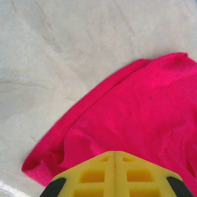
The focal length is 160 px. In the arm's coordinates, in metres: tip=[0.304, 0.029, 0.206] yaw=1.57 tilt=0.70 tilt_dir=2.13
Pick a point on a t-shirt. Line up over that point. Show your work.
T-shirt: at (149, 111)
Where the gripper would land: (43, 112)
Error right in the picture ≈ 0.219 m
Error up in the picture ≈ -0.022 m
Picture right, in the arm's axes = (cos(yaw), sin(yaw)) = (cos(1.57), sin(1.57)) = (0.001, 1.000)
Picture up, in the arm's axes = (-sin(yaw), cos(yaw)) = (-1.000, 0.001)
Move = error right * picture right + error up * picture up = 0.219 * (0.001, 1.000) + (-0.022) * (-1.000, 0.001) = (0.022, 0.219) m
Goal = tip + move = (0.304, 0.029) + (0.022, 0.219) = (0.326, 0.248) m
Distance to move = sqrt(0.022^2 + 0.219^2) = 0.220 m
Already lined up (within 0.02 m)? 0.220 >= 0.02, so no
